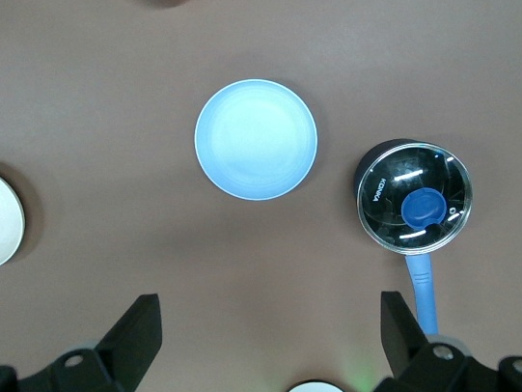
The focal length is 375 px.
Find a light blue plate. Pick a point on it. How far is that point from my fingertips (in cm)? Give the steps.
Where the fingertips would meet: at (271, 299), depth ≈ 16.4 cm
Light blue plate: at (256, 139), depth ≈ 62.5 cm
Forward = object depth - fingertip depth = 62.5 - 16.4 = 46.1 cm
Right of the fingertips ≈ -5.5 cm
Down from the fingertips ≈ -10.0 cm
Distance = √(forward² + right² + down²) = √(46.1² + (-5.5)² + (-10.0)²) = 47.5 cm
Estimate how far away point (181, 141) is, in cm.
63.3
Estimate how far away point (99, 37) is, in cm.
60.4
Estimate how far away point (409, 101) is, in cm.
60.9
